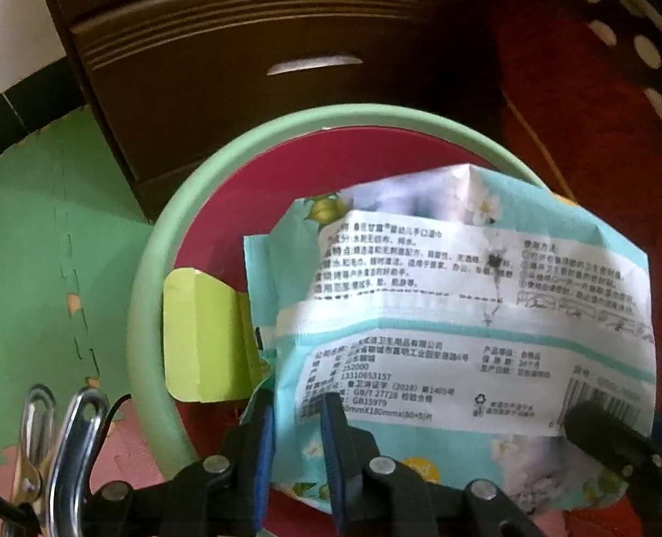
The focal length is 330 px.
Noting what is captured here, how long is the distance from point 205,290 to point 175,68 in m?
0.20

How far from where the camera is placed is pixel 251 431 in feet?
0.28

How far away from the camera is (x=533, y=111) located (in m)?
0.28

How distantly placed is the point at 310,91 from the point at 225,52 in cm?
10.8

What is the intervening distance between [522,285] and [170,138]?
0.30 metres

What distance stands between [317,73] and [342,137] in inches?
6.23

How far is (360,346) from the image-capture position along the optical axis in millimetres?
121

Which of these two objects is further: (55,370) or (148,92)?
(55,370)

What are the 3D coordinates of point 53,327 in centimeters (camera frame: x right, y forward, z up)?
(-34.7, 30.7, -6.2)

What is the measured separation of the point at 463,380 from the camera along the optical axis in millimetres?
119

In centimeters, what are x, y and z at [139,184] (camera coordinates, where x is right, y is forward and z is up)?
(-19.6, 30.1, 9.5)

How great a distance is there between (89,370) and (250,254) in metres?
0.32

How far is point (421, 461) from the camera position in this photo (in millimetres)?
119

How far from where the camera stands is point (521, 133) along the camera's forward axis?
30.5cm

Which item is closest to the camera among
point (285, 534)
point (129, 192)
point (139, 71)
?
point (285, 534)

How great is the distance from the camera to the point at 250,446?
0.262ft

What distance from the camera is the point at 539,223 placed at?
0.351 ft

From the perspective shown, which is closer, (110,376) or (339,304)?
(339,304)

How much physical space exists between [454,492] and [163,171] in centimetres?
35.2

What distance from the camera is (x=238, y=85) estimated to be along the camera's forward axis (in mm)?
256

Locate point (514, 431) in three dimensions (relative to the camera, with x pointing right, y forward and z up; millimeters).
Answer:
(80, 112, -64)

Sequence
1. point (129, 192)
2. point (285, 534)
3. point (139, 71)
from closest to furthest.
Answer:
point (285, 534) < point (139, 71) < point (129, 192)
